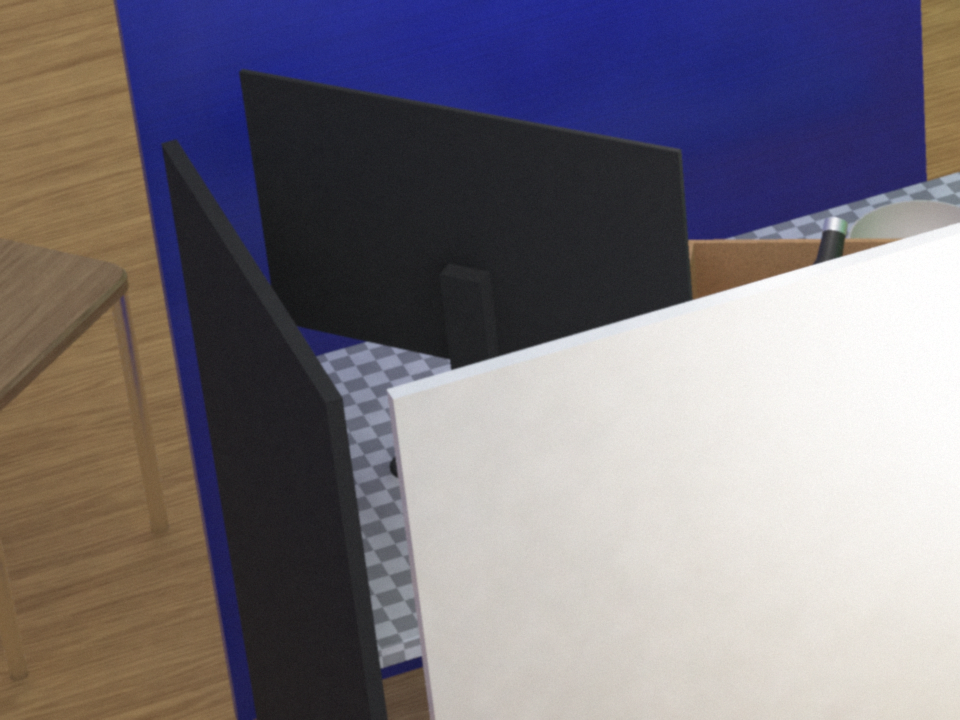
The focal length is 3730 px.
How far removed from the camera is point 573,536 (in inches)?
155.34

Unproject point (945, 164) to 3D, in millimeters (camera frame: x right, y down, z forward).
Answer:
(789, -331, 6327)

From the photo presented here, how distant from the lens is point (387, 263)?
4.507 m

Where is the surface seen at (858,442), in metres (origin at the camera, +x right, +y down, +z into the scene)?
(0.408, 0.089, 4.021)

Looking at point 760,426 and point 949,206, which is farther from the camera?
point 949,206

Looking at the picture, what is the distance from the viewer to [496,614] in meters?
3.962

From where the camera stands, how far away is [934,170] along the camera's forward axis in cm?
631.5

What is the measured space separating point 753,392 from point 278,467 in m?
0.748

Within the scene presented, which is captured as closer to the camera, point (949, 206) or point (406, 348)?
point (406, 348)

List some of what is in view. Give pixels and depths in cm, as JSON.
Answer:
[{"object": "monitor", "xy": [457, 221], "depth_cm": 441.6}]

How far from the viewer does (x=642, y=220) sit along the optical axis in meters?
4.279

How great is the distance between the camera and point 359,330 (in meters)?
4.591

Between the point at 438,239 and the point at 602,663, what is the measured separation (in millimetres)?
644

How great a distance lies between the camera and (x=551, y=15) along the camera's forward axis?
4.856 metres

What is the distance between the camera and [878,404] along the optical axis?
13.138ft

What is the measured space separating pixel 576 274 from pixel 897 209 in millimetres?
688

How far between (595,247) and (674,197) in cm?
14.1

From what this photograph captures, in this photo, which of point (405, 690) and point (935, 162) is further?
point (935, 162)
